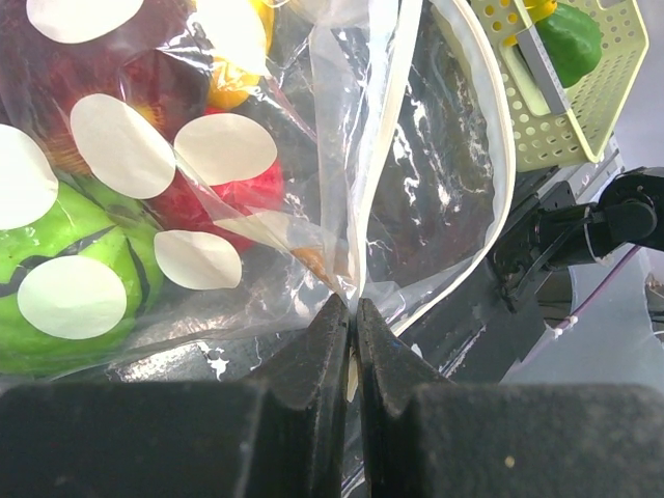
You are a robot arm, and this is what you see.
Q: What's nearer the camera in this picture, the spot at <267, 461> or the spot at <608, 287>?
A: The spot at <267, 461>
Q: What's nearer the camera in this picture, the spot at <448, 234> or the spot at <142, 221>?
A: The spot at <142, 221>
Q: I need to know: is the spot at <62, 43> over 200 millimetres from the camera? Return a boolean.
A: False
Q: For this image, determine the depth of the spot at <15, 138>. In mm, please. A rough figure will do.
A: 128 millimetres
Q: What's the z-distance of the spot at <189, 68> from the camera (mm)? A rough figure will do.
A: 118 millimetres
